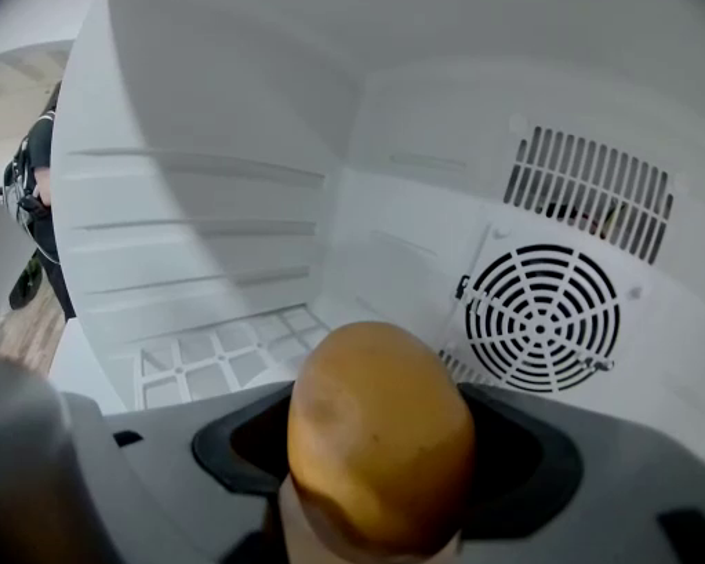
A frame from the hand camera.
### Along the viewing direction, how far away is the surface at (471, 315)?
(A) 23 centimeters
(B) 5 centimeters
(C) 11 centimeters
C

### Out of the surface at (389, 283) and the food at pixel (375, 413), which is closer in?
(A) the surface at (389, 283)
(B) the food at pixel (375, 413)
B

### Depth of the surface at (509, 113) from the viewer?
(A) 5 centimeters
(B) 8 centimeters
B

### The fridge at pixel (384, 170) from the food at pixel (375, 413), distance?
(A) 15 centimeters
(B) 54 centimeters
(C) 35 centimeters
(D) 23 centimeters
A

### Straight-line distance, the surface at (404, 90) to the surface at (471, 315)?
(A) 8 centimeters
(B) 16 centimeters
B

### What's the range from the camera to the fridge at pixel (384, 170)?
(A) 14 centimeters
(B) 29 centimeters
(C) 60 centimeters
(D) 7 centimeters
A

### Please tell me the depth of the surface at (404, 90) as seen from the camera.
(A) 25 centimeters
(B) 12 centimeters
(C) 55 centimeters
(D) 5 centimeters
B

